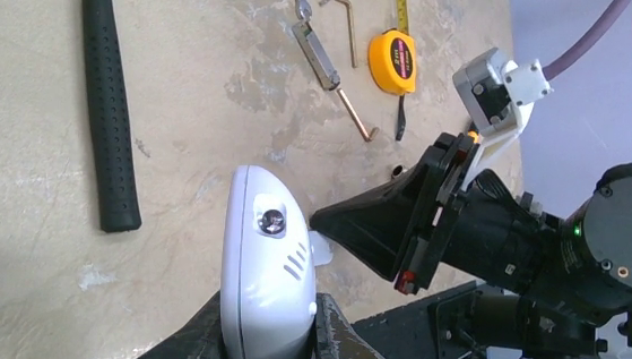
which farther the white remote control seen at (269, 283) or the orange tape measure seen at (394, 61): The orange tape measure.
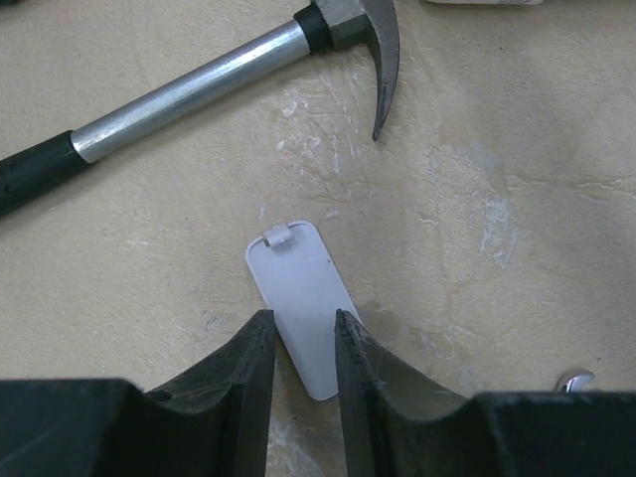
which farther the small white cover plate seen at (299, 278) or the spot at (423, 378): The small white cover plate seen at (299, 278).
